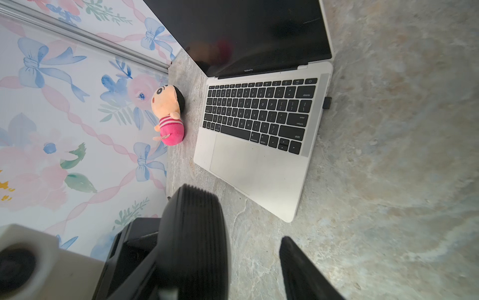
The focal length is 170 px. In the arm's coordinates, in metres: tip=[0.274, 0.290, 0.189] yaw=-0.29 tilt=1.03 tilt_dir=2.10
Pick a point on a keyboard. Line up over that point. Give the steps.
Keyboard: pixel (260, 113)
Spot straight below the gripper: (230, 245)
Offset right in the picture ≈ -0.110 m (measured parallel to the ground, though from here the point appears right of the landing spot)
Offset up in the picture ≈ 0.146 m
Picture right, in the arm's axes = (cos(yaw), sin(yaw)) = (cos(-0.29), sin(-0.29)) = (0.958, -0.286)
Picture up, in the arm's axes = (-sin(yaw), cos(yaw)) = (0.286, 0.958)
Move = offset right * picture right + offset up * picture up = -0.110 * (0.958, -0.286) + 0.146 * (0.286, 0.958) = (-0.064, 0.171) m
Target = tip + move = (0.274, 0.290) + (-0.064, 0.171) = (0.210, 0.461) m
Distance to move = sqrt((-0.064)^2 + 0.171^2) = 0.183 m
Lined up already (within 0.02 m)? 0.183 >= 0.02, so no
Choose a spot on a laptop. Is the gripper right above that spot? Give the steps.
Laptop: pixel (258, 45)
Spot straight below the gripper: (230, 245)
Offset right in the picture ≈ -0.070 m (measured parallel to the ground, though from here the point appears right of the landing spot)
Offset up in the picture ≈ 0.223 m
Picture right, in the arm's axes = (cos(yaw), sin(yaw)) = (cos(-0.29), sin(-0.29)) = (0.958, -0.286)
Picture up, in the arm's axes = (-sin(yaw), cos(yaw)) = (0.286, 0.958)
Move = offset right * picture right + offset up * picture up = -0.070 * (0.958, -0.286) + 0.223 * (0.286, 0.958) = (-0.003, 0.234) m
Target = tip + move = (0.274, 0.290) + (-0.003, 0.234) = (0.271, 0.524) m
Distance to move = sqrt((-0.003)^2 + 0.234^2) = 0.234 m
Lined up (within 0.02 m)? 0.234 >= 0.02, so no
